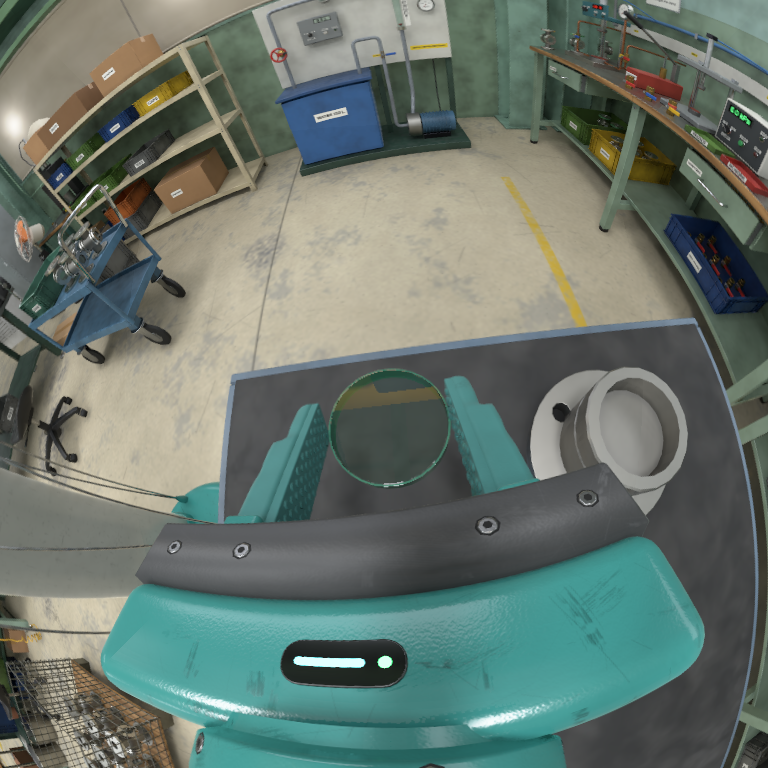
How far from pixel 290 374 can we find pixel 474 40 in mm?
3006

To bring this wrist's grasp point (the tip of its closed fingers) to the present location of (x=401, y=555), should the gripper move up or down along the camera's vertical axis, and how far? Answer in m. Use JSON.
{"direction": "down", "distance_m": 0.019}

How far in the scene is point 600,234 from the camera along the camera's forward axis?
1371 millimetres

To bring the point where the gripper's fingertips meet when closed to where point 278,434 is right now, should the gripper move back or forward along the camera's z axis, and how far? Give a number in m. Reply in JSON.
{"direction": "forward", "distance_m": 0.114}

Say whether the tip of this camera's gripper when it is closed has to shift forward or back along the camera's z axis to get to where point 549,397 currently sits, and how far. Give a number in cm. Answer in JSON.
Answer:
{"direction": "forward", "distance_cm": 7.1}

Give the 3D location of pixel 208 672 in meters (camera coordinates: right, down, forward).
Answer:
(-0.028, 0.046, 0.033)

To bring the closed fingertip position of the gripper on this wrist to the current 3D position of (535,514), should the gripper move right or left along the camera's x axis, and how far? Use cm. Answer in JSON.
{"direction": "right", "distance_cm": 2.8}

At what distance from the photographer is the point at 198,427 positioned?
4.302ft

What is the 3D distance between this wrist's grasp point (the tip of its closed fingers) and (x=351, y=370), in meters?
0.13

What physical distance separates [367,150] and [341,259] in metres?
1.12

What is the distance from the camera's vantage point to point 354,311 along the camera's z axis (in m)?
1.41

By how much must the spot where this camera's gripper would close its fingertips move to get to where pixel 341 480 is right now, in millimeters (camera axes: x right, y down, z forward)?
(-32, 61, 89)

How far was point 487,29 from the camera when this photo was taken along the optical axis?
1.36 metres

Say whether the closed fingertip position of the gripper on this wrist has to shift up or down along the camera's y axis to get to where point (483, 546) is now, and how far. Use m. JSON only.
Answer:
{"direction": "down", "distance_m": 0.016}

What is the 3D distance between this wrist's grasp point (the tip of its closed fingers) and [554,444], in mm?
136

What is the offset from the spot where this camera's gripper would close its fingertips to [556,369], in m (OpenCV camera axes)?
(0.141, -0.024, 0.093)

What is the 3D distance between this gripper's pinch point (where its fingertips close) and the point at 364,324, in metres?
1.24

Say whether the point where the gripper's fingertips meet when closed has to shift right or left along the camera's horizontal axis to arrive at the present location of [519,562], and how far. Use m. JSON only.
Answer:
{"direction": "right", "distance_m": 0.022}

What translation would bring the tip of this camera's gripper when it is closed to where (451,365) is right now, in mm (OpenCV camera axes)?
(55, -27, 112)

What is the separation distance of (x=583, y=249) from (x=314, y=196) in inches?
65.03
